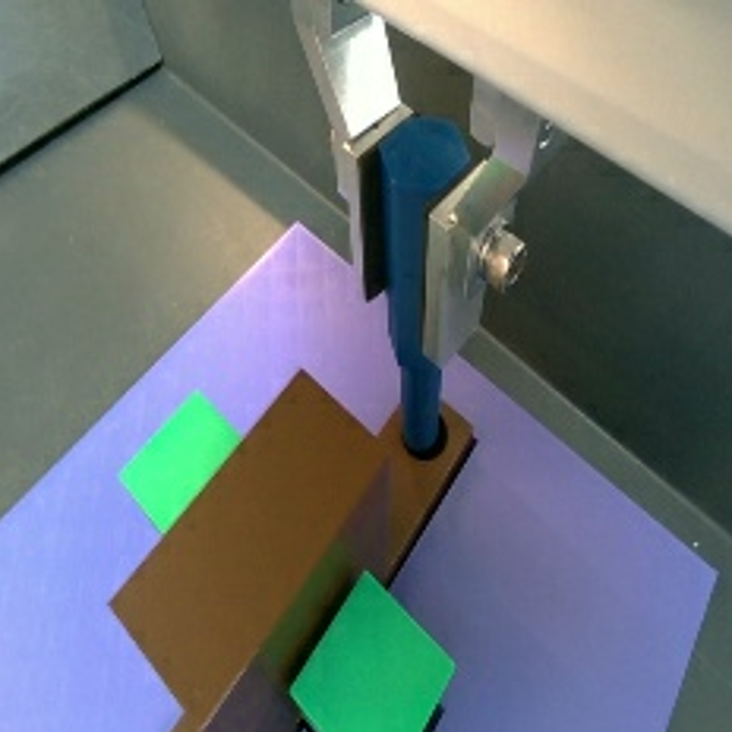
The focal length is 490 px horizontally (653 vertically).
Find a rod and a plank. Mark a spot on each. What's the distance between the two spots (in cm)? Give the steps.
Rod: at (414, 332), depth ≈ 14.8 cm
Plank: at (263, 585), depth ≈ 10.4 cm
Offset across the image ≈ 5.7 cm
Depth offset = 14.8 - 10.4 = 4.4 cm
Total distance = sqrt(offset across the image^2 + depth offset^2) = sqrt(5.7^2 + 4.4^2) = 7.2 cm
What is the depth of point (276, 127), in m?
0.35
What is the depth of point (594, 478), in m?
0.21
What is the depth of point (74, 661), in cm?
17.1
